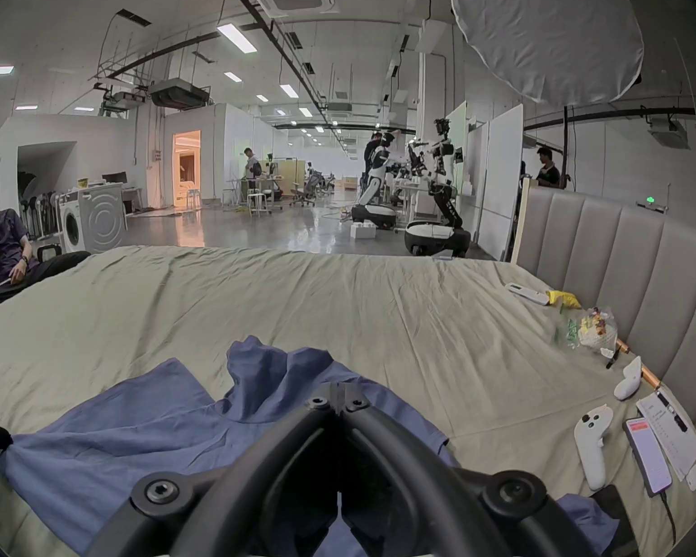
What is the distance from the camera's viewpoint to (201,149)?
5.854m

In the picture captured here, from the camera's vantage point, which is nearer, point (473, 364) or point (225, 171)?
point (473, 364)

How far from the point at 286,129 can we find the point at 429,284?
7.478 metres

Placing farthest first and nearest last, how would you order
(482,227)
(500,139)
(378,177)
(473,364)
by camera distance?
(378,177) → (482,227) → (500,139) → (473,364)

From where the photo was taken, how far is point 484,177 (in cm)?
299.2

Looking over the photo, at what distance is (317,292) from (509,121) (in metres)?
2.920

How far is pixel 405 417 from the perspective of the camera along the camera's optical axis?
299mm

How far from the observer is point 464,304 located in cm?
61.7

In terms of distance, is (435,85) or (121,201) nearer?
(121,201)

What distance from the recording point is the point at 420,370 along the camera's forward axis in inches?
15.41

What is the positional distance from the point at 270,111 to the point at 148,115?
371.2cm

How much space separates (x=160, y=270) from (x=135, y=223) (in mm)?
5798

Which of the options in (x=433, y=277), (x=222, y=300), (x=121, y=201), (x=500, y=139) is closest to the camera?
(x=222, y=300)

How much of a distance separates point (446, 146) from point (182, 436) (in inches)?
108.67

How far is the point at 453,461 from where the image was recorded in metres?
0.236

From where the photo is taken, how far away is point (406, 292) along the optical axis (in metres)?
0.673

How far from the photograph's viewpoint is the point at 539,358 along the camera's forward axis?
0.402 metres

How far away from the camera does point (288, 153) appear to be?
667.7 centimetres

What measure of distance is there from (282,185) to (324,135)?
1908mm

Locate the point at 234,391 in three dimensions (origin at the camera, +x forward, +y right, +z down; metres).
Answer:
(0.314, -0.157, 0.159)

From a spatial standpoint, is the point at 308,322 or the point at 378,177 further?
the point at 378,177

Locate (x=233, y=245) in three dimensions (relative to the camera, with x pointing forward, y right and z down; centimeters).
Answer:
(307.3, -147.3, -42.1)

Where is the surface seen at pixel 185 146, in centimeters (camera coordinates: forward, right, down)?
(588.5, -474.3, -387.2)
